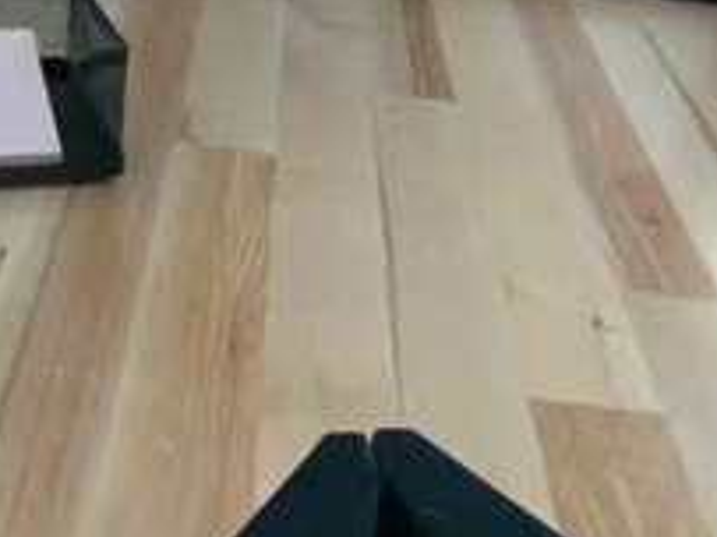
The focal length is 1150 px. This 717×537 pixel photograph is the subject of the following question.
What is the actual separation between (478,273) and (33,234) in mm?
167

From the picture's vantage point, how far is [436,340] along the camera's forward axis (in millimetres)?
397

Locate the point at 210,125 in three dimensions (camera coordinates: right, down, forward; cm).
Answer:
(-6.7, -6.3, 50.5)

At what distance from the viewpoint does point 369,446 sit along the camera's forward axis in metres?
0.101

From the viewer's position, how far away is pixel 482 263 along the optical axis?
0.446 metres

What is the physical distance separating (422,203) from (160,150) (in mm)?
112

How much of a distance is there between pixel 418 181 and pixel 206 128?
96 mm

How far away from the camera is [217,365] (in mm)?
364

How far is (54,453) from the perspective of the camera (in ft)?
1.044

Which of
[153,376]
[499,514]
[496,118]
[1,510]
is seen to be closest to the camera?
[499,514]

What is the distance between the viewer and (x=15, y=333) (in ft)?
1.178

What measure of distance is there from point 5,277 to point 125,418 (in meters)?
0.082

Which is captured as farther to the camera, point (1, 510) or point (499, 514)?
point (1, 510)

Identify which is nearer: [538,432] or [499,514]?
[499,514]

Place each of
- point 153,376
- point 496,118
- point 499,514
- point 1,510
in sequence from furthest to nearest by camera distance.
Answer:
1. point 496,118
2. point 153,376
3. point 1,510
4. point 499,514

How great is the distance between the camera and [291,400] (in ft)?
1.173

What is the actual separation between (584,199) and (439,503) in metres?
0.432

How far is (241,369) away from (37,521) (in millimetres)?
91

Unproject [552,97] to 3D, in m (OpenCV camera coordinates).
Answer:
(0.098, -0.088, 0.599)

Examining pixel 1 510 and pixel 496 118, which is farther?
pixel 496 118

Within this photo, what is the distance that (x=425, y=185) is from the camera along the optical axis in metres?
0.492

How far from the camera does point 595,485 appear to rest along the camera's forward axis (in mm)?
350

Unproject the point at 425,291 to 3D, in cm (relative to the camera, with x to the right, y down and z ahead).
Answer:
(2.3, 0.9, 42.2)
